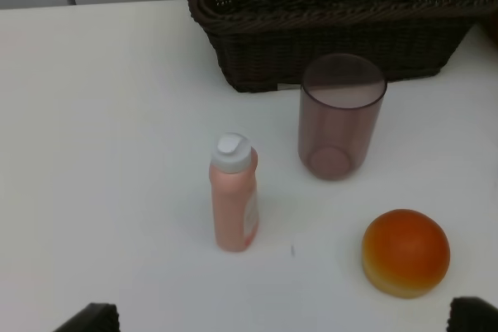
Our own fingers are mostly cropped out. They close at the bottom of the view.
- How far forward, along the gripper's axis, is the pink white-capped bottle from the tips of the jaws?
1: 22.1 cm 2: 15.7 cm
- 1: 22.1 cm
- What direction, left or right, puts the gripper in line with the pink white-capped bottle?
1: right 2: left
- 2: left
